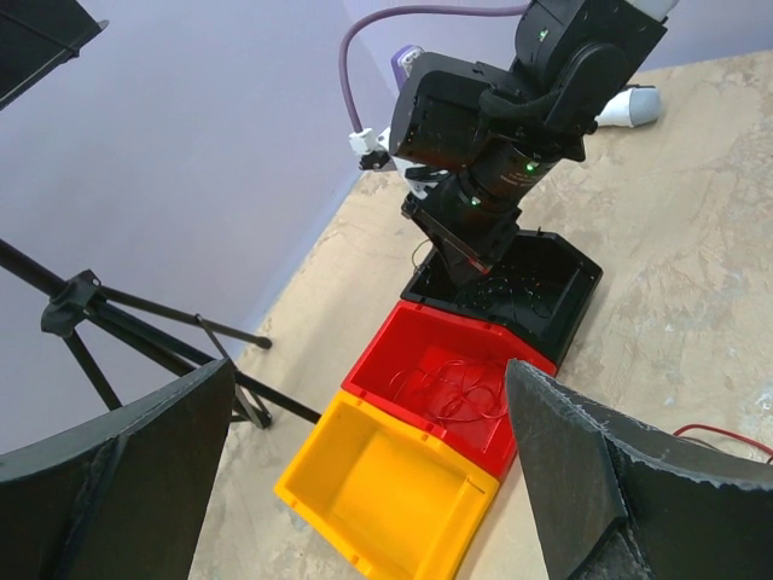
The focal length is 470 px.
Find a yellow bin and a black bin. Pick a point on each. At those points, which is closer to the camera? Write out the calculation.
Yellow bin: pixel (399, 502), depth ≈ 47.2 cm
Black bin: pixel (535, 295), depth ≈ 54.0 cm
Compare the depths: 47.2 < 54.0
Answer: yellow bin
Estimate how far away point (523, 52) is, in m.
0.308
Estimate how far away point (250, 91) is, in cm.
76.5
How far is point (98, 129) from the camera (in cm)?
61.1
